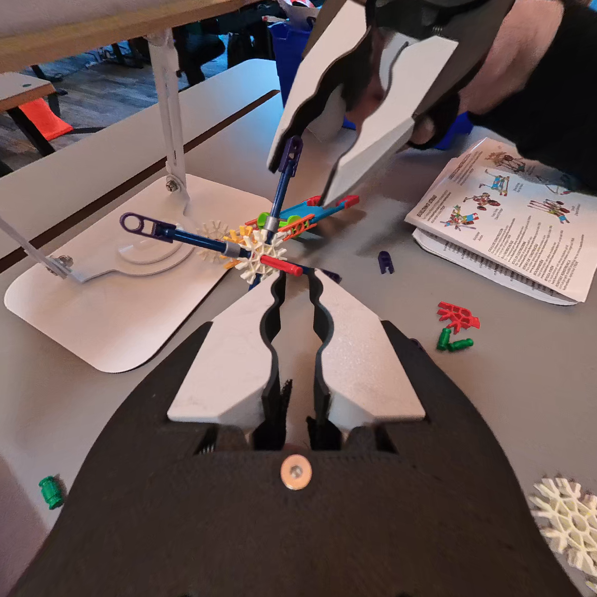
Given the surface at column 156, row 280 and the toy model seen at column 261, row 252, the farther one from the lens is the surface at column 156, row 280.
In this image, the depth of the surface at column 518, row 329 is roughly 195mm.
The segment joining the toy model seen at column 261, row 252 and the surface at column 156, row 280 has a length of 125mm.
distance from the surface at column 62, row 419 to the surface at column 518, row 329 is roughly 334mm
